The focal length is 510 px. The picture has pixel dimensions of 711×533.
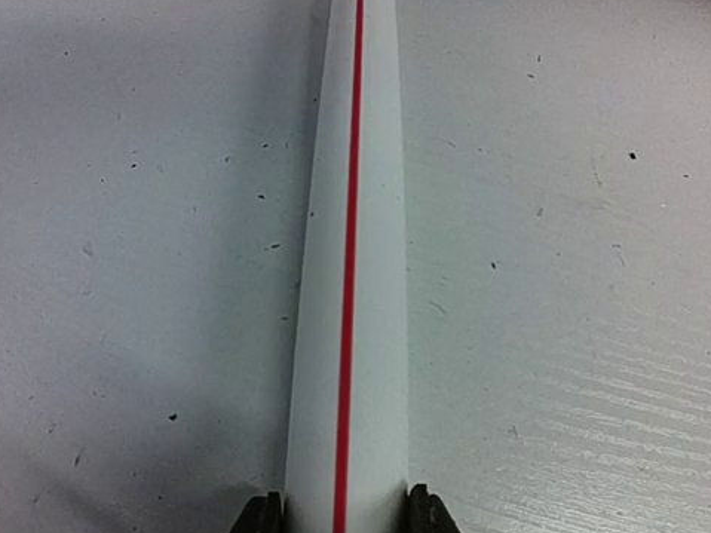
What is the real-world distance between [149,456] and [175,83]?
0.134m

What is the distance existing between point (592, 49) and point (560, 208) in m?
0.087

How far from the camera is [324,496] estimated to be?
0.092 meters

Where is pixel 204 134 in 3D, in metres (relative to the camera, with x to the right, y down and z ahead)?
(-0.051, -0.044, 0.160)

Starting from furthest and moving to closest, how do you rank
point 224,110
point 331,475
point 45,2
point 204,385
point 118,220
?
point 45,2
point 224,110
point 118,220
point 204,385
point 331,475

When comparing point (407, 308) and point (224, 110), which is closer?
point (407, 308)

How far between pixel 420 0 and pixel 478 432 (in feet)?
0.569

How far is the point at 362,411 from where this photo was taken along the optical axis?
0.104m

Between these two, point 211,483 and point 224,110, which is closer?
point 211,483

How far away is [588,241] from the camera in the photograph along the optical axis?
0.130 metres

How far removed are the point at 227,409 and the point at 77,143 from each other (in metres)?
0.119

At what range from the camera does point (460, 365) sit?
11.6 centimetres

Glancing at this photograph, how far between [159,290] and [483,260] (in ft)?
0.286

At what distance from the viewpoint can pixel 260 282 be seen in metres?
0.130

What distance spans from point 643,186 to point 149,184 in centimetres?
15.5

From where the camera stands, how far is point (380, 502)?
9.2cm

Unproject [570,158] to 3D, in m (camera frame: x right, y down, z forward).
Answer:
(0.067, -0.033, 0.145)

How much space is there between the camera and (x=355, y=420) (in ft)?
0.333

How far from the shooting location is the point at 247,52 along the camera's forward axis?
0.182 m

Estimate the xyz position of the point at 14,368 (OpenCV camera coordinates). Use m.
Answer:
(-0.098, 0.030, 0.121)

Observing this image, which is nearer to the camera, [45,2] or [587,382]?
[587,382]

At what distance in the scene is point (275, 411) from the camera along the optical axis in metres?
0.113

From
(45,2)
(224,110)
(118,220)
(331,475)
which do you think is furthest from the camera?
(45,2)
